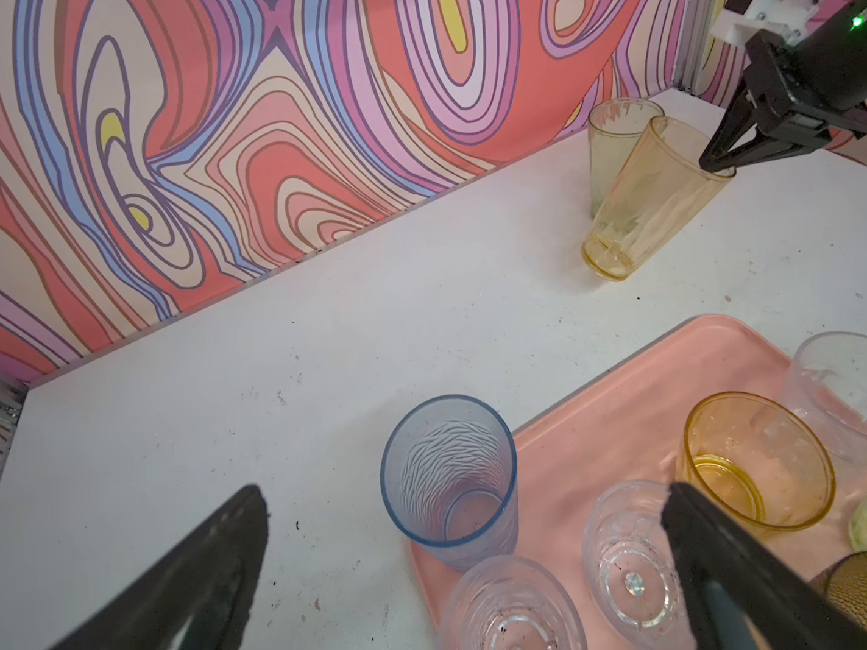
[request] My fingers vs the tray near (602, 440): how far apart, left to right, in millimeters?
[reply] right by 126 mm
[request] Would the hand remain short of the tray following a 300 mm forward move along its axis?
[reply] no
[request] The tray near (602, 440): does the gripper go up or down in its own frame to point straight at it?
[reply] down
